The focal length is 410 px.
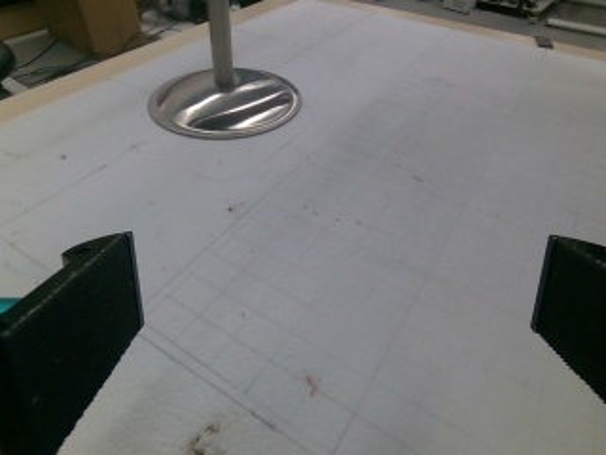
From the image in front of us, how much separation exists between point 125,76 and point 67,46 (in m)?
1.92

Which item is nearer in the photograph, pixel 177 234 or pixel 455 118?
pixel 177 234

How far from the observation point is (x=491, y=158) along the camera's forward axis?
351 mm

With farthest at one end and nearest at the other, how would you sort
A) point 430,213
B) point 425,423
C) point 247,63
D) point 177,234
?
1. point 247,63
2. point 430,213
3. point 177,234
4. point 425,423

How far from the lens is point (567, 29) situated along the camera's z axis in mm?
2373

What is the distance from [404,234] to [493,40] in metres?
0.43

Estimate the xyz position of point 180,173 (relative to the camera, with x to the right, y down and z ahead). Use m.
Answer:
(-0.095, -0.042, 0.317)

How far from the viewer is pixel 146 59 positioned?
1.562 ft

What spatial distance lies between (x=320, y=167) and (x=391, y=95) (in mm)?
154

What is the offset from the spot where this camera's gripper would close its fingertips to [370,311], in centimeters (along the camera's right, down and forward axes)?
(3.0, 4.0, 11.7)

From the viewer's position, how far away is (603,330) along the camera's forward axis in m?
0.07

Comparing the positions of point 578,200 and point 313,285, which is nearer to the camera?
point 313,285

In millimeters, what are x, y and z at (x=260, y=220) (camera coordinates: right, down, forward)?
(-29, -5, 281)

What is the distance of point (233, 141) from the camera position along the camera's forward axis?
0.35 m

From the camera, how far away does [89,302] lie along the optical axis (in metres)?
0.07

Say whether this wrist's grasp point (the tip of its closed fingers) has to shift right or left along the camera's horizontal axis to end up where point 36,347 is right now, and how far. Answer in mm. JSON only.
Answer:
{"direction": "left", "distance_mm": 47}

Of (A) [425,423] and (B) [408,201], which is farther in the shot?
(B) [408,201]

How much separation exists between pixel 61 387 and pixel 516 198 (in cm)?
32.1

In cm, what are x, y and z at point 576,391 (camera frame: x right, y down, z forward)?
(13.4, 8.0, 20.2)

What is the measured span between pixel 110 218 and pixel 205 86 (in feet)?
0.63

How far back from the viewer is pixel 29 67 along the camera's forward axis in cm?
177.9

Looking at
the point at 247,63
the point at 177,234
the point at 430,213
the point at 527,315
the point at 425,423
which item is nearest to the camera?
the point at 425,423

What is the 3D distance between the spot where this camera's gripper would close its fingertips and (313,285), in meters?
0.13

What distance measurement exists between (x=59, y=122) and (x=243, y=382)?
306mm

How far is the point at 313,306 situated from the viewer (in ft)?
0.76

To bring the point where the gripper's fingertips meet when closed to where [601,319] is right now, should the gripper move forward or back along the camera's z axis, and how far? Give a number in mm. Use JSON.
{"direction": "back", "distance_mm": 44}

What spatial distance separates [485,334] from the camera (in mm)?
223
